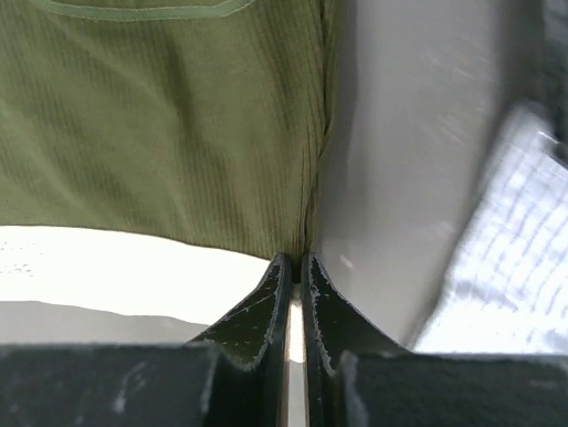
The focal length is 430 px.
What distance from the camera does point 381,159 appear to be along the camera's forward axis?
0.142 metres

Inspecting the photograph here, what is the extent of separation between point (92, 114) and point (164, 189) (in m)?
0.034

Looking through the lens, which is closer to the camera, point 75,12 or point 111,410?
point 111,410

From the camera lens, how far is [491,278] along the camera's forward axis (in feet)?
0.501

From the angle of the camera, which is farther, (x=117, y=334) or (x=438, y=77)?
(x=117, y=334)

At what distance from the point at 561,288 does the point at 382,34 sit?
0.362 feet

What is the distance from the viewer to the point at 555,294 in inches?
5.99

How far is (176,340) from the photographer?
0.197 m

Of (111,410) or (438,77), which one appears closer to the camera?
(111,410)

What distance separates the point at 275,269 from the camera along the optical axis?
12.5 centimetres

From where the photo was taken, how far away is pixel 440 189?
14.3 cm

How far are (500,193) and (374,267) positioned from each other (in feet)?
0.170

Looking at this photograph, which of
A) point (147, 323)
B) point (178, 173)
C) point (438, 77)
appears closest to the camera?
point (438, 77)

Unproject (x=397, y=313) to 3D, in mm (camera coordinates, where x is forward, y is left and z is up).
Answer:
(171, -45, -40)

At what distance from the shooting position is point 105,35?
0.134 meters

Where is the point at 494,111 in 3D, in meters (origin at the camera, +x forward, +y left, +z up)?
(0.128, -0.064, 0.031)

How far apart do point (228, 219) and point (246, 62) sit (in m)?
0.055

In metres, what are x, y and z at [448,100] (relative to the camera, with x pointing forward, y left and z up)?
(0.129, -0.050, 0.035)

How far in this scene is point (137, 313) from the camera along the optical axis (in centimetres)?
19.2

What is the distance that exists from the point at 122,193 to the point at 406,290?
11.2 centimetres

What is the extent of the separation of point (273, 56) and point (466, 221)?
3.34 inches

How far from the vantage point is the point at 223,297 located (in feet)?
0.579

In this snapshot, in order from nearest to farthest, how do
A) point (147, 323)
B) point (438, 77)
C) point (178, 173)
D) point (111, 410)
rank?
1. point (111, 410)
2. point (438, 77)
3. point (178, 173)
4. point (147, 323)
